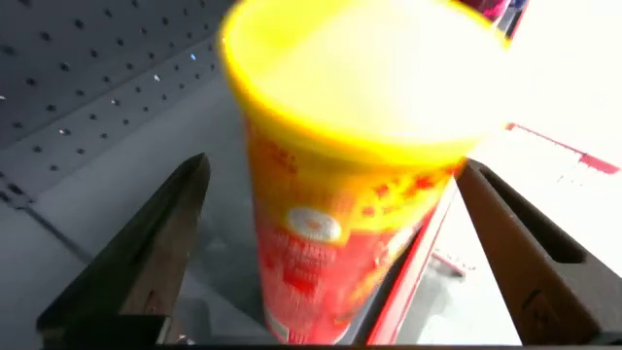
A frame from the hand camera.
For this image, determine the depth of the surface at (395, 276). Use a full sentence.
From the lens, the surface at (395, 276) is about 10.3in away.
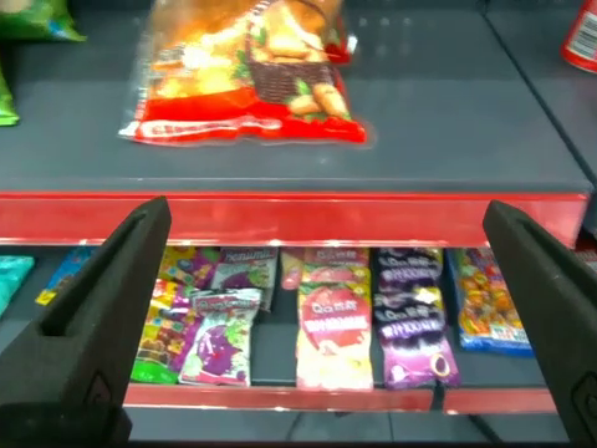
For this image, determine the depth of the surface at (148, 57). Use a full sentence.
From the lens, the surface at (148, 57) is about 12.3in away.
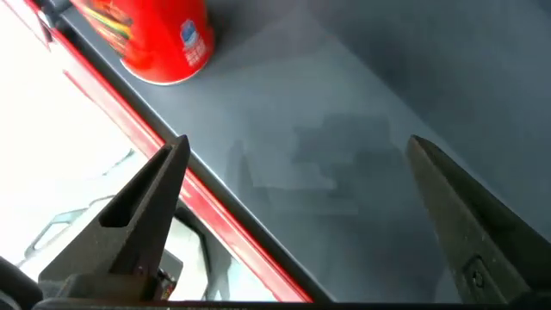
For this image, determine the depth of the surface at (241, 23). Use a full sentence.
From the lens, the surface at (241, 23) is about 8.1in away.
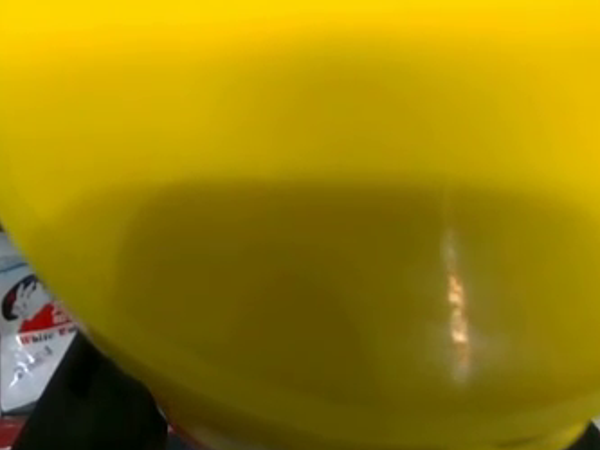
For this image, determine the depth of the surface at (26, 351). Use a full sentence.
From the lens, the surface at (26, 351) is about 26.1in away.
